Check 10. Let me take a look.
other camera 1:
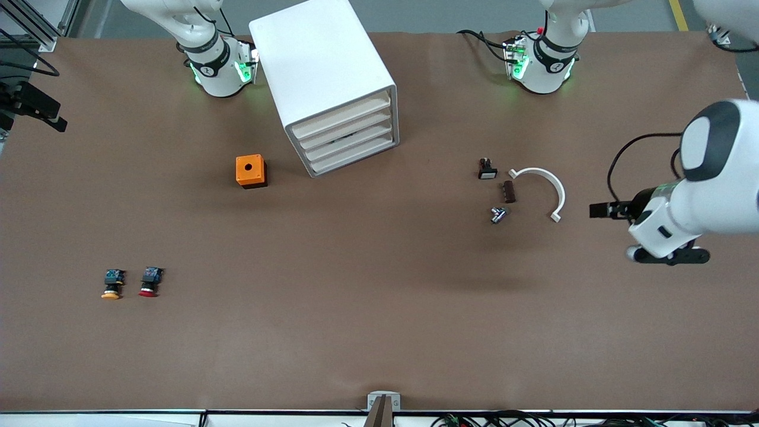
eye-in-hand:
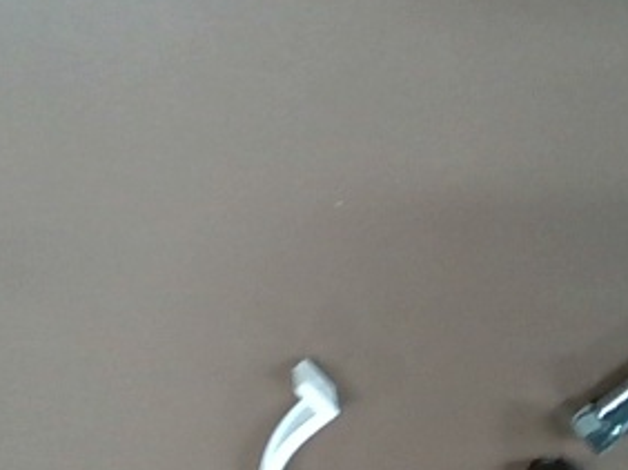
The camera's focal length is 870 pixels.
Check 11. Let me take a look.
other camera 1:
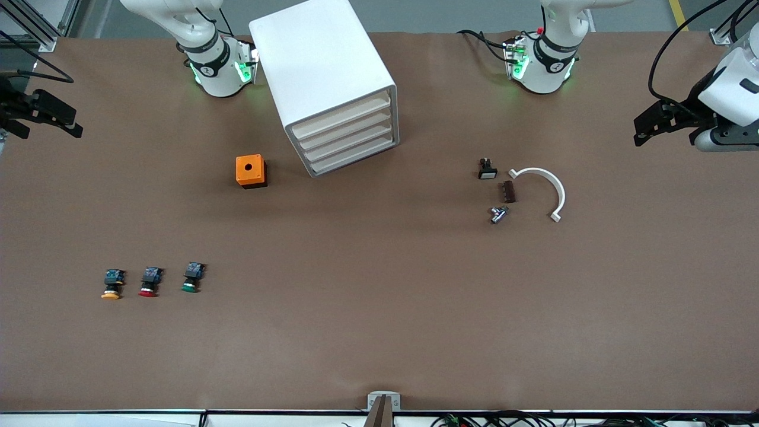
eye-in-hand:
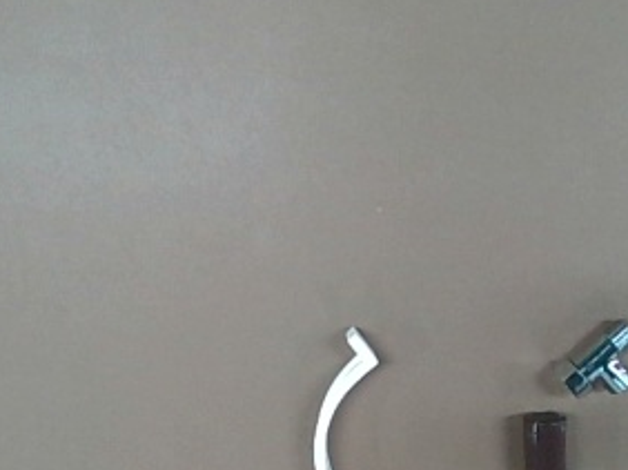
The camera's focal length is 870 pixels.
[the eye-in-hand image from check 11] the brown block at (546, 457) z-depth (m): 0.562
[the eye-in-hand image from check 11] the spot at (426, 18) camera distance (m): 0.579
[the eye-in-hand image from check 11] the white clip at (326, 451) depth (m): 0.597
